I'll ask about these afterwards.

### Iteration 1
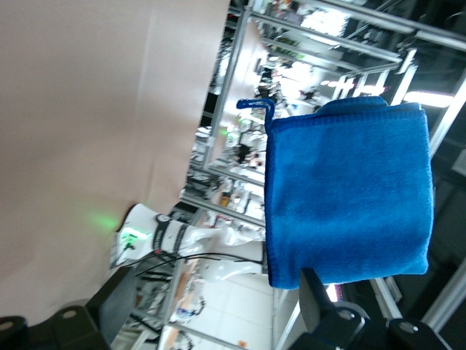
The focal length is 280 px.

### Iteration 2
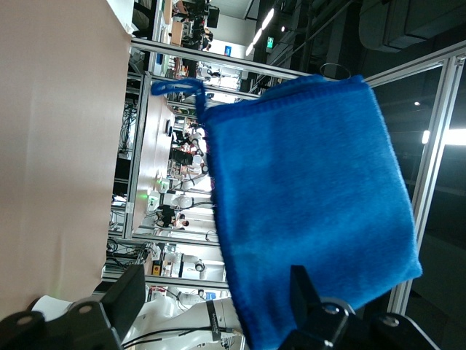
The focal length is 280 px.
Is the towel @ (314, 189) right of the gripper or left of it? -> right
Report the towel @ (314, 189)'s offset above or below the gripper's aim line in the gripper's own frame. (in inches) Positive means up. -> 2.2
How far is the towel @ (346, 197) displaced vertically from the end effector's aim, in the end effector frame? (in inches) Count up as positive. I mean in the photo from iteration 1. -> 2.0
